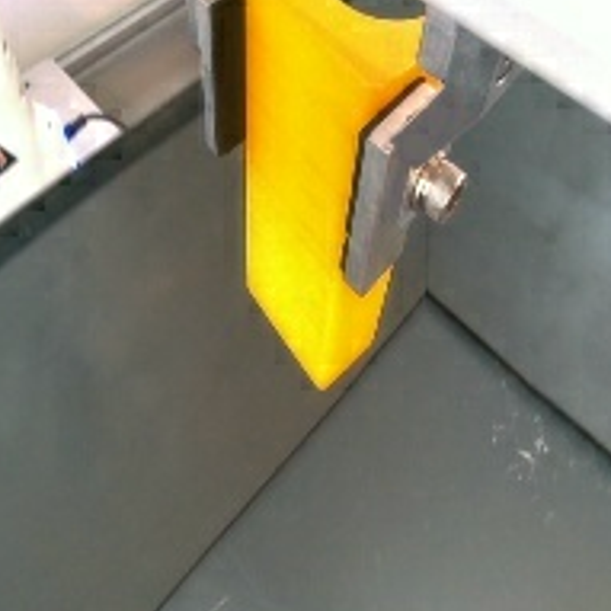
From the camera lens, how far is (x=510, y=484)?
0.41m

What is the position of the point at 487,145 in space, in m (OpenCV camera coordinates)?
(0.162, -0.108, 0.459)

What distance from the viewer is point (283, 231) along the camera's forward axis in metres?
0.16

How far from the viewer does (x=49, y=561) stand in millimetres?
313

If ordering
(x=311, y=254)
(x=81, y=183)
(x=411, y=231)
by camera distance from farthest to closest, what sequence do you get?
(x=411, y=231) > (x=81, y=183) > (x=311, y=254)

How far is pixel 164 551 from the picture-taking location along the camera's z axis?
1.160ft

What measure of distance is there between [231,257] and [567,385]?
282 mm

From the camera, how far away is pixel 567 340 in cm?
42.3

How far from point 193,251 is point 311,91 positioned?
0.25 meters

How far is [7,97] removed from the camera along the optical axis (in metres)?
0.41

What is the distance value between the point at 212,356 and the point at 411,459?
17.3 centimetres

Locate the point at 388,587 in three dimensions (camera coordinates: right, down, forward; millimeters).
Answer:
(59, 153, 370)

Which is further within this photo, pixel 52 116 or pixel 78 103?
pixel 78 103

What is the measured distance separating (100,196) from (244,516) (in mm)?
210

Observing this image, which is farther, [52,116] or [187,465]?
[52,116]

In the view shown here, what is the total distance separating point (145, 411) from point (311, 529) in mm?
145

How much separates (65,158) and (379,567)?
1.344 ft

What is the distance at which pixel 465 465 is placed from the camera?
16.24 inches

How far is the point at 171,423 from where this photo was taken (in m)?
0.35

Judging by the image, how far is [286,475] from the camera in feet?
1.34

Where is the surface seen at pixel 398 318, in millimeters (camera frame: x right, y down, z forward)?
(83, 9, 464)

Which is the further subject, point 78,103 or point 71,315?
point 78,103

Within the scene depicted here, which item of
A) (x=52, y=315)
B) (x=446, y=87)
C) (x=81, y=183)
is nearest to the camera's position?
(x=446, y=87)
